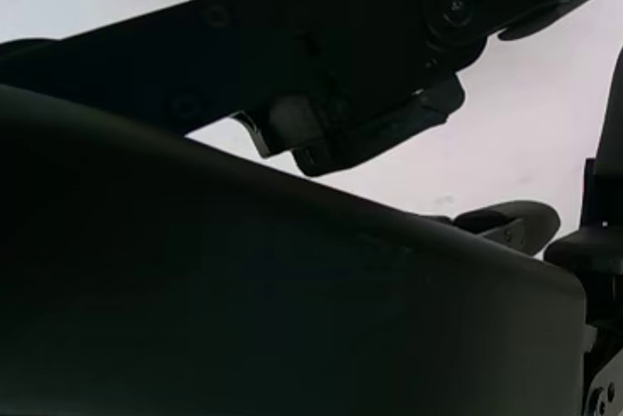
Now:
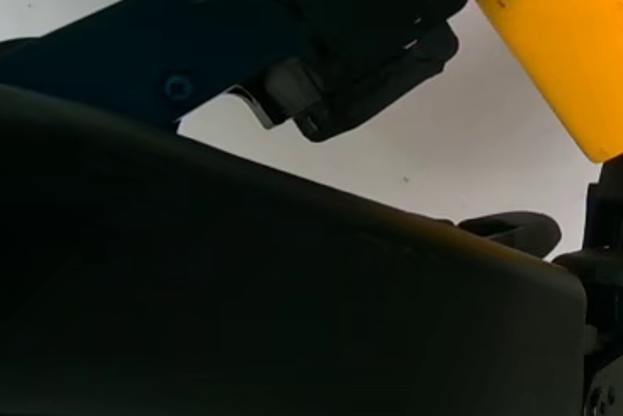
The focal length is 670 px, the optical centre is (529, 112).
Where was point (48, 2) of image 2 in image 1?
out of view
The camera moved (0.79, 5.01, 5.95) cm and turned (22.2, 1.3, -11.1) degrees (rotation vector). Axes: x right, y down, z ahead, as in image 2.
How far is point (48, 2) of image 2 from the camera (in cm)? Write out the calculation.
Same point in image 1: out of view, so can't triangulate
Depth ≈ 20.2 cm
